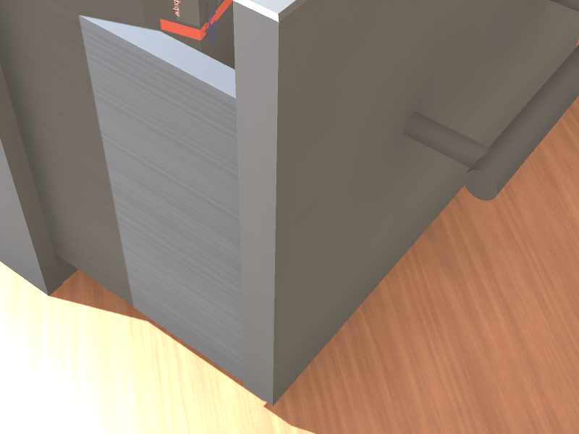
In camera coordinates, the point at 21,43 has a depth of 25.5 cm.
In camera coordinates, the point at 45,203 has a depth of 31.5 cm.
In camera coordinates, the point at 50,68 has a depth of 25.3 cm.
